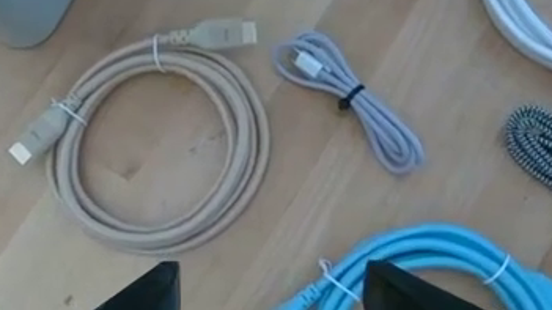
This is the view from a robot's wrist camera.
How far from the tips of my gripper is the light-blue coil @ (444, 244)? around 20.7 cm
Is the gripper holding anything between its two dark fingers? No, nothing is being held between the gripper's fingers.
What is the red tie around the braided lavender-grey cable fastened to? The tie around that cable is black, not red, and it is wrapped around the middle of the bundle.
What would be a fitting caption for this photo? Several bundled cables are spread out on a wooden surface in front of a gripper.
